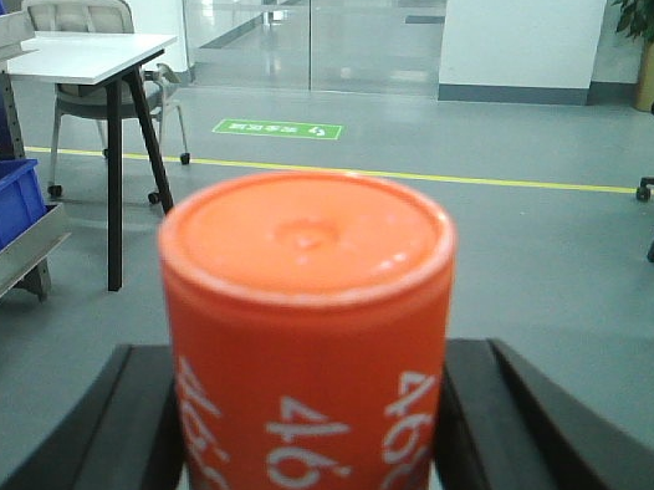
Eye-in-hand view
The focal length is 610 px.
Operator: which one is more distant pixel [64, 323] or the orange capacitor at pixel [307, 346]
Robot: Pixel [64, 323], it's more distant.
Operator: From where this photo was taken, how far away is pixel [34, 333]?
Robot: Maybe 1.815 meters.
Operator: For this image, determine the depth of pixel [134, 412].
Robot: I'd say 0.086 meters.
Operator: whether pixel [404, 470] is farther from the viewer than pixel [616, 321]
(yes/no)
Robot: No.
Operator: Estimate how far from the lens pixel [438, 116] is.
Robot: Maybe 3.823 meters.
